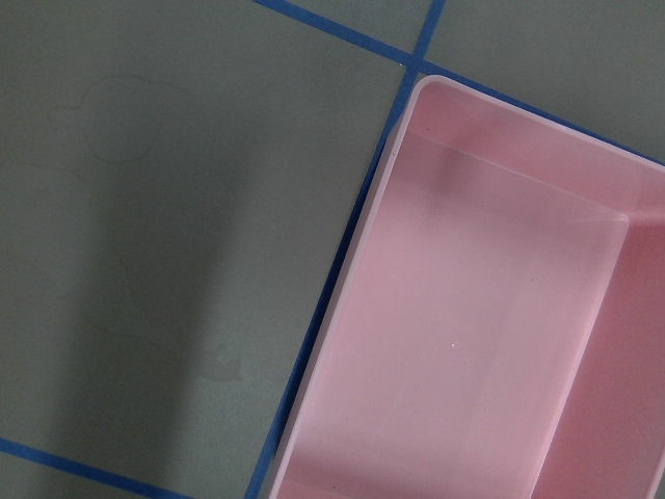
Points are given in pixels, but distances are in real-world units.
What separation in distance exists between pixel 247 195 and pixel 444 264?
0.551 feet

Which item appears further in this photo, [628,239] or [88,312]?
[628,239]

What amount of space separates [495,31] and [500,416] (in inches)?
12.53

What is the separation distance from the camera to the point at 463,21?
15.27 inches

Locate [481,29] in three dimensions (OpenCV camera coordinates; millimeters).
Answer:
(120, -177, 389)

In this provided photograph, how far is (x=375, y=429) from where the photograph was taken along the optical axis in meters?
0.40

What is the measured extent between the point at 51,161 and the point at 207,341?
0.18m

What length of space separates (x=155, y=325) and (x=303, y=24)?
263 millimetres

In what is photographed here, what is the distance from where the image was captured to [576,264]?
0.41m

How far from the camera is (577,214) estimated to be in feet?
1.32

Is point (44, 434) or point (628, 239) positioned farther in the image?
point (628, 239)

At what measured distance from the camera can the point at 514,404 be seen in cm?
40.6

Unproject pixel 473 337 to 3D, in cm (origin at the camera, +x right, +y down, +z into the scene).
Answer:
(11.6, 7.4, 39.9)

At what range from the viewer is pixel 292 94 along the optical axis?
0.38 meters

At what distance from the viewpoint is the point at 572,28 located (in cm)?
39.7

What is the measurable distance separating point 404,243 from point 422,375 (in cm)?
11.0

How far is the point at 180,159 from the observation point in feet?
1.22

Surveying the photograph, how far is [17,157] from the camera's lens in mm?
360

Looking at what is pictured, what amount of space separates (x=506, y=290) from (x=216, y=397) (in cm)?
25.2

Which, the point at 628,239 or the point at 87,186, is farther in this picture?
the point at 628,239

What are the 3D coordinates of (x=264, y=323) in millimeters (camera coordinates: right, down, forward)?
(-55, 61, 384)
